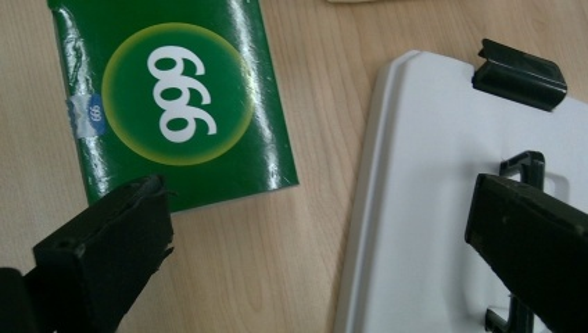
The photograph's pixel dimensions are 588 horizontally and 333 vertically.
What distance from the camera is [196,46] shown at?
11.6cm

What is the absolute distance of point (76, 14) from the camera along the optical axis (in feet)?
0.356

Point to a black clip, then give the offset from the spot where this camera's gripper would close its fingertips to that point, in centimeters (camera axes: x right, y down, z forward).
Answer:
(520, 72), offset (14.1, -6.8, 8.5)

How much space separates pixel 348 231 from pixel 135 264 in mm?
151

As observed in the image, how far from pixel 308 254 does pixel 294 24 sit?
15.5 centimetres

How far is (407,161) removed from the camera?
190 millimetres

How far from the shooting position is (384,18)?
8.75 inches

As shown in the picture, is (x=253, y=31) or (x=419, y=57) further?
(x=419, y=57)

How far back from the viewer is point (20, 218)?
0.161 m

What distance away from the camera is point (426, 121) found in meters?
0.195

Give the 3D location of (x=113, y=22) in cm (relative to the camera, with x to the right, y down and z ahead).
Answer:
(-6.7, -5.3, 11.1)

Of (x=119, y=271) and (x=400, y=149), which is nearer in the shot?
(x=119, y=271)

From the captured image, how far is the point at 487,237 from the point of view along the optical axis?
0.261 feet

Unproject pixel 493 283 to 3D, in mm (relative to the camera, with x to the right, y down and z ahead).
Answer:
(129, 76, 194)

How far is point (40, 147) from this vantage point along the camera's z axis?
0.546ft

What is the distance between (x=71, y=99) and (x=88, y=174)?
27 millimetres

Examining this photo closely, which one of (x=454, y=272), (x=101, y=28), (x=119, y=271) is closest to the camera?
(x=119, y=271)

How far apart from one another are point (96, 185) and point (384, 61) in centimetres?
19.5
